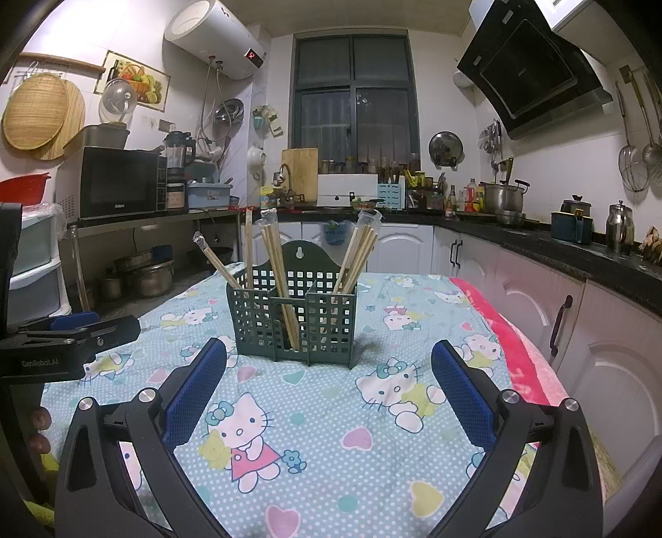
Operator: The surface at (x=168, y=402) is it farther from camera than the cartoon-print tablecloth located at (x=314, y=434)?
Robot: no
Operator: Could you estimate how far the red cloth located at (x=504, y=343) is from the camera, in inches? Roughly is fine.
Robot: approximately 13 inches
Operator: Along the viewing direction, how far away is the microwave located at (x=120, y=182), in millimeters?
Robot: approximately 663 millimeters
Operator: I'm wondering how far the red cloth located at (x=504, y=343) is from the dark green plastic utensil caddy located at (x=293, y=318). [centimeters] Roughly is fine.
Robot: approximately 34 centimeters
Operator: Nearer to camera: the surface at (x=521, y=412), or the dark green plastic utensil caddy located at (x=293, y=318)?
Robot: the surface at (x=521, y=412)
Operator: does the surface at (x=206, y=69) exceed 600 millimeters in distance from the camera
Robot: yes
